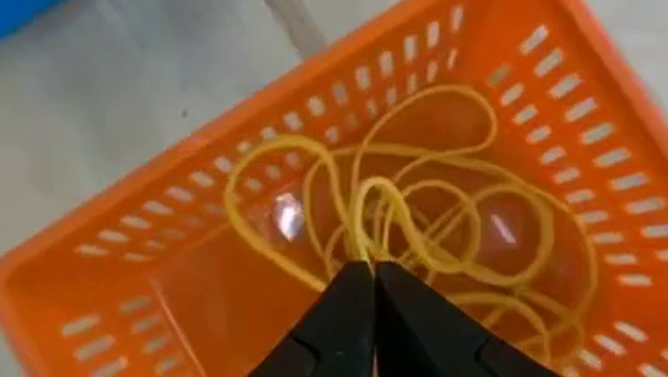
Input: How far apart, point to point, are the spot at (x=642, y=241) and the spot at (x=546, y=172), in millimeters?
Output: Just about 34mm.
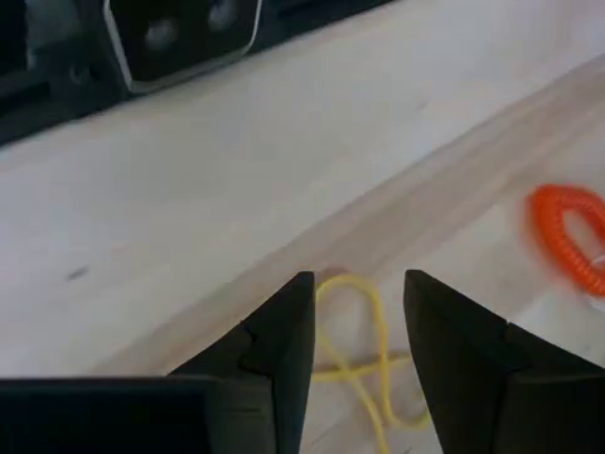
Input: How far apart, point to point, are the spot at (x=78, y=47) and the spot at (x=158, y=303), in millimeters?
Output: Just about 86mm.
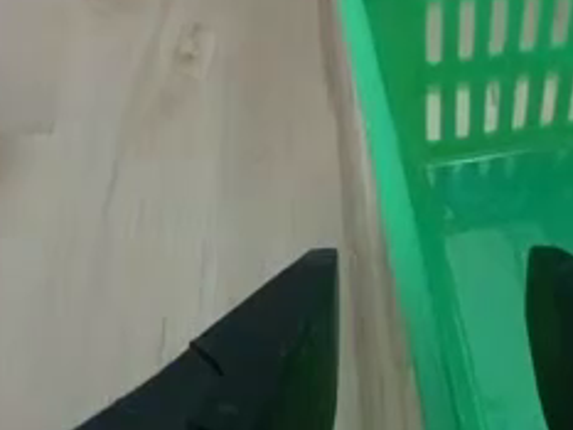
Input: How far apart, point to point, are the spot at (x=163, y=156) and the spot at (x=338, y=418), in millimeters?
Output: Just about 79mm.
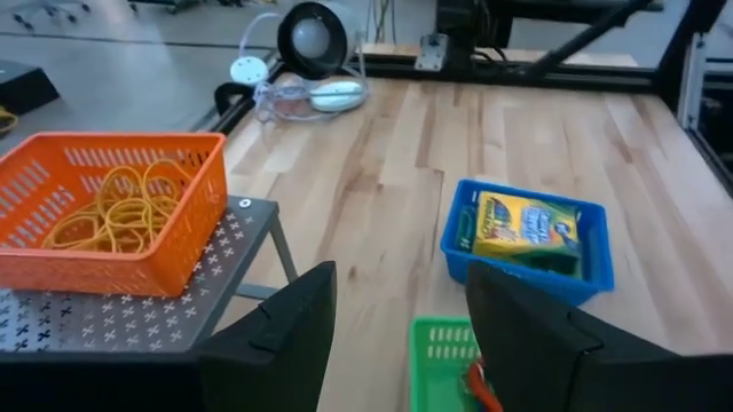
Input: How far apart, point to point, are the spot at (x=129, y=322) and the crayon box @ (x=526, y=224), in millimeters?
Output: Just about 348mm.
